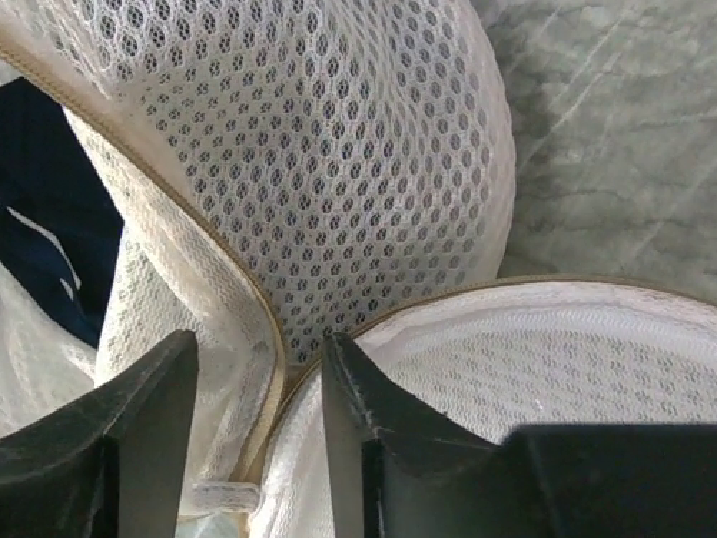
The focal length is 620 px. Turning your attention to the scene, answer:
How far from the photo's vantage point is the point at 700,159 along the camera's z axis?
0.480 feet

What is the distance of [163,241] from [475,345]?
68 mm

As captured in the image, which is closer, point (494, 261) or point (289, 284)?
point (289, 284)

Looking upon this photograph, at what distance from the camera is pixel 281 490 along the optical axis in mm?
155

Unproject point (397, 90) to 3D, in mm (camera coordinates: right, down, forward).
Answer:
(8, -38, 135)

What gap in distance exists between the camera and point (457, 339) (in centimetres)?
13.4

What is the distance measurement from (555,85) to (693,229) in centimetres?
4.7

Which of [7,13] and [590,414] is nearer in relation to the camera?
[7,13]

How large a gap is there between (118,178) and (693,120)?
124mm

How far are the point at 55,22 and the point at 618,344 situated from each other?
0.389ft

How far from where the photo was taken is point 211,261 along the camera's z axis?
12.0cm

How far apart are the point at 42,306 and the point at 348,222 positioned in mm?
118

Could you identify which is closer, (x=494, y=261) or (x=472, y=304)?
(x=472, y=304)

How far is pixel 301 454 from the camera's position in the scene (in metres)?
0.154

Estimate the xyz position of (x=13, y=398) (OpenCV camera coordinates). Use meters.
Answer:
(-0.109, 0.041, 0.184)

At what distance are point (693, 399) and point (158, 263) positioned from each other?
0.347 ft

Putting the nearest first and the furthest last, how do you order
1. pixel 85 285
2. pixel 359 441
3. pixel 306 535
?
pixel 359 441 → pixel 306 535 → pixel 85 285

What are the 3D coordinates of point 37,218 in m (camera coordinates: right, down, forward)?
(-0.101, -0.016, 0.184)

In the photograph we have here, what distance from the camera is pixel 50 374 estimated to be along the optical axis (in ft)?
0.623

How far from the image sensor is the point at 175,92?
0.106m

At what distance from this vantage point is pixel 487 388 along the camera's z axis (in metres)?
0.138

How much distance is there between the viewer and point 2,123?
170 mm

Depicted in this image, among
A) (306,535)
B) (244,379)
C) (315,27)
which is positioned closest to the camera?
(315,27)
